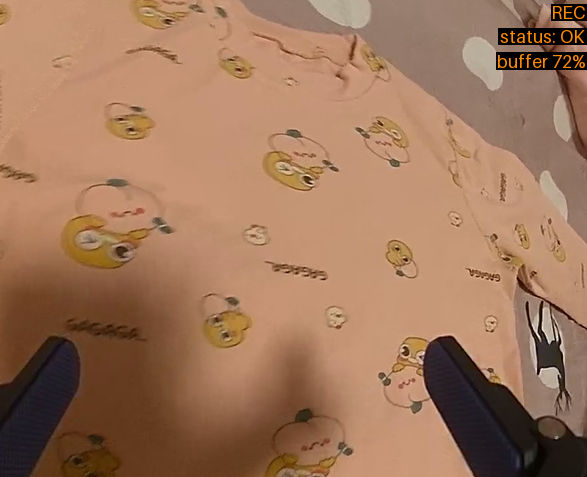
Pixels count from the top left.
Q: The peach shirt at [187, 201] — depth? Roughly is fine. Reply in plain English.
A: The camera sees the peach shirt at [187, 201] at a depth of 19 cm.
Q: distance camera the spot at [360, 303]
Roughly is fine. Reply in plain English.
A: From the lens, the spot at [360, 303] is about 22 cm away.
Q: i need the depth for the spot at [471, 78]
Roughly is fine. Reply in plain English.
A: From where the picture was taken, the spot at [471, 78] is about 40 cm away.
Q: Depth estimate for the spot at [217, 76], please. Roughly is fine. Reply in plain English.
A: The depth of the spot at [217, 76] is 23 cm.
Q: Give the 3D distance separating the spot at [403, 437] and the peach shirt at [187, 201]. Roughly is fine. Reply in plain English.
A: A string stretched from the spot at [403, 437] to the peach shirt at [187, 201] would measure 17 cm.
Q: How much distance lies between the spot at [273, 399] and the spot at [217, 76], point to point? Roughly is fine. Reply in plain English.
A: The spot at [273, 399] and the spot at [217, 76] are 18 cm apart.
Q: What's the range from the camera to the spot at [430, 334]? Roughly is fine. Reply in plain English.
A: Along the camera's viewing axis, the spot at [430, 334] is 24 cm out.
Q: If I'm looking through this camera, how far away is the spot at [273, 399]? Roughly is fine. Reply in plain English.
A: The spot at [273, 399] is at a depth of 18 cm.
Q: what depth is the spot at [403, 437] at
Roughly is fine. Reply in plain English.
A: Relative to the camera, the spot at [403, 437] sits at a depth of 20 cm.
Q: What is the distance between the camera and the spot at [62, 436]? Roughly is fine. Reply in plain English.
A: Measured from the camera, the spot at [62, 436] is 13 cm away.
